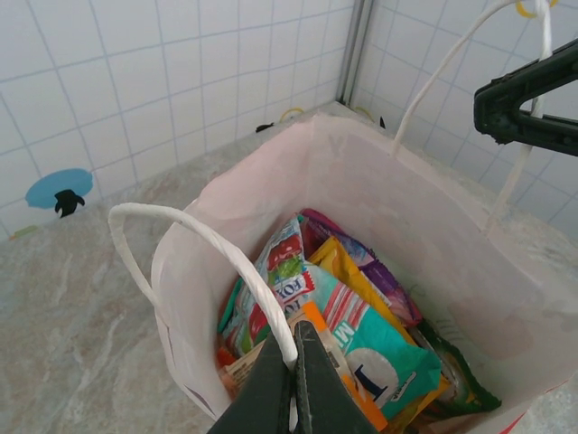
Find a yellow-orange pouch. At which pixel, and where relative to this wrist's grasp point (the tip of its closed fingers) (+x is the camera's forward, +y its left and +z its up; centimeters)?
(348, 269), offset (17.1, -4.4, -0.5)

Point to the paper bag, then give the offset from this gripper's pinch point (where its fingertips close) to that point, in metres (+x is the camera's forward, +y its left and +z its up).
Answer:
(379,185), offset (0.167, -0.067, 0.057)

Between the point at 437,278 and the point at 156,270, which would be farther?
the point at 437,278

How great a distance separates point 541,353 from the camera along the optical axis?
8.30 inches

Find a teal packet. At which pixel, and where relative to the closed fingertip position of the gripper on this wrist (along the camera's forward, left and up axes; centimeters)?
[390,355], offset (11.8, -6.1, -5.0)

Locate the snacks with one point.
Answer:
[361,330]

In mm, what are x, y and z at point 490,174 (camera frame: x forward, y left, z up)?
(703, -406, 89)

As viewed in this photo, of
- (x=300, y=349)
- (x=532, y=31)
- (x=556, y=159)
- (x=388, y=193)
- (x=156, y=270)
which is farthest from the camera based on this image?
(x=556, y=159)

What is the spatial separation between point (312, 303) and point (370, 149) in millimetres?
114

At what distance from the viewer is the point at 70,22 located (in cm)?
40.5

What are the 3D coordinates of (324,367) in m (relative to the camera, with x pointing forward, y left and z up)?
(0.068, -0.007, -0.029)

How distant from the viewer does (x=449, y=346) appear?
0.267 metres

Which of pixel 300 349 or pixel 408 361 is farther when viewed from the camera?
pixel 408 361

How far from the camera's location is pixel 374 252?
0.963 feet

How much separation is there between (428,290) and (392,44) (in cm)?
62.6

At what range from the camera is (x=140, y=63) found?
48.8cm

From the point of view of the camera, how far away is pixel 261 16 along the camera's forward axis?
0.582 m

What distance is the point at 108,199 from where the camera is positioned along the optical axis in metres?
0.542

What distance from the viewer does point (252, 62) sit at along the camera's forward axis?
0.624 m

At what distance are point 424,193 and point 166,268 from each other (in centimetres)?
17.3

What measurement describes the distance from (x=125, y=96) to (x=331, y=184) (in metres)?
0.374
